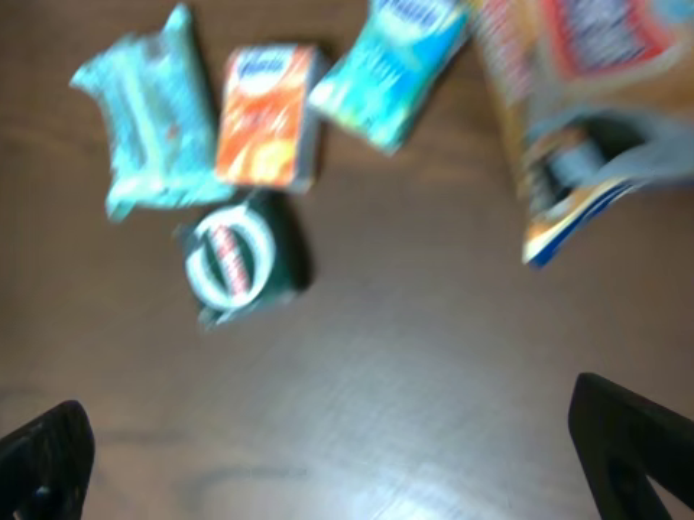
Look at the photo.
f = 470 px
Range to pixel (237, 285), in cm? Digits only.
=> 26.2
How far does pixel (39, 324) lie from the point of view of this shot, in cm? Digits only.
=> 34.5
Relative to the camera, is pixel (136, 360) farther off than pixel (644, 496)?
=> yes
